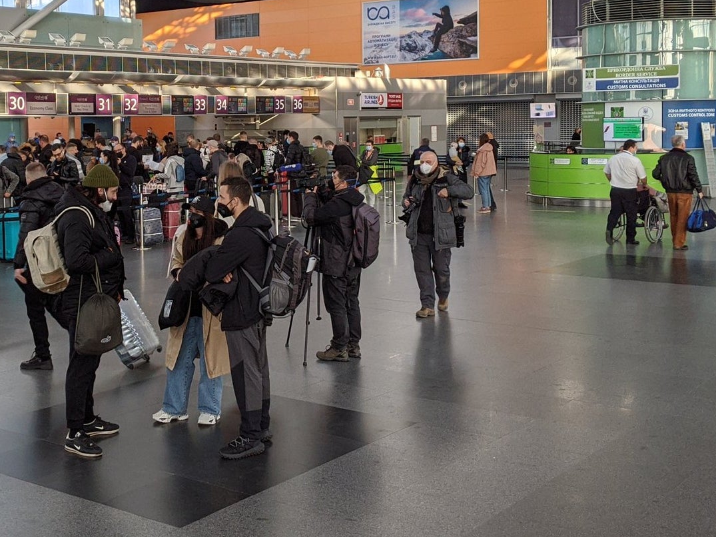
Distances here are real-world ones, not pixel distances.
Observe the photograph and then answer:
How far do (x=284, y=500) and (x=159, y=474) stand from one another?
90 cm

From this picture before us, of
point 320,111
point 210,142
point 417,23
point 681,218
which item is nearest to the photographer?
point 681,218

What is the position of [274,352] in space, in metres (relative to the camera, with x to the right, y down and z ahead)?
(-0.78, 0.78, 9.16)

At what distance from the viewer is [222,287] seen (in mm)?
6188

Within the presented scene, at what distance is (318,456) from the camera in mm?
6276

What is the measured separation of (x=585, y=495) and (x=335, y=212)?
3856 mm

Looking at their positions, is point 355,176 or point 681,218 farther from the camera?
point 681,218

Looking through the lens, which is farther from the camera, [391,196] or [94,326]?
[391,196]

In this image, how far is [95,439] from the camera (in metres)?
6.65

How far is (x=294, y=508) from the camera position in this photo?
5.39m

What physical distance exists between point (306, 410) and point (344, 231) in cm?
198

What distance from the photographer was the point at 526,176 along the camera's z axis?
3616cm

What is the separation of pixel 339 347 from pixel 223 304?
270 cm

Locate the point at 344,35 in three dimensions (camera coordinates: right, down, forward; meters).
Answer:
(-0.66, -11.52, 48.95)

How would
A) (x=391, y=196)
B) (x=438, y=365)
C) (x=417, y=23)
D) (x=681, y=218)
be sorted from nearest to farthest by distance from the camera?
(x=438, y=365) < (x=681, y=218) < (x=391, y=196) < (x=417, y=23)

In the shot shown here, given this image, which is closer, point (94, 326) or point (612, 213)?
point (94, 326)

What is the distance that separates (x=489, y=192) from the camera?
73.7ft

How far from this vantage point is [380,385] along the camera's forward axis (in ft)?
26.3

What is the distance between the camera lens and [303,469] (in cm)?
603

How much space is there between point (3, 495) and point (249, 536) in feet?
5.18

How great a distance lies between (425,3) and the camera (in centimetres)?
4595

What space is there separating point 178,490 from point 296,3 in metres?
47.2

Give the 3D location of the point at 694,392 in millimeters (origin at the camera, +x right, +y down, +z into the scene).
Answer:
(2607, 958, 7661)
